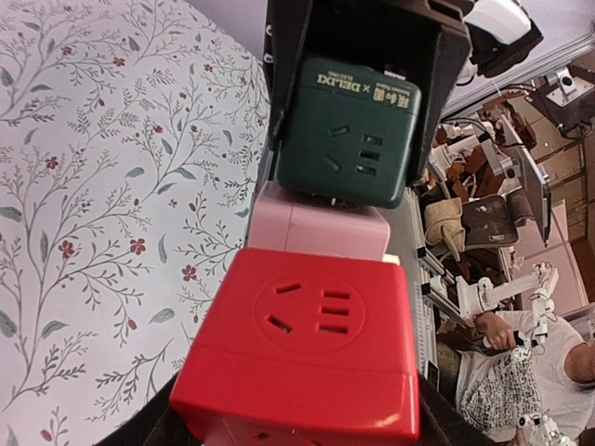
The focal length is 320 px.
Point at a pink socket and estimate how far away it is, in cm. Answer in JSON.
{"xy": [321, 233], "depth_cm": 12.8}
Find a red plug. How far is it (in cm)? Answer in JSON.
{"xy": [307, 345], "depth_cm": 7.4}
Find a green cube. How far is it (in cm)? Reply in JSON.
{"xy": [353, 130], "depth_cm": 12.3}
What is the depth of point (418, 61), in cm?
14.4
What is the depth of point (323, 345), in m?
0.074
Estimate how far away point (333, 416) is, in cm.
5.9
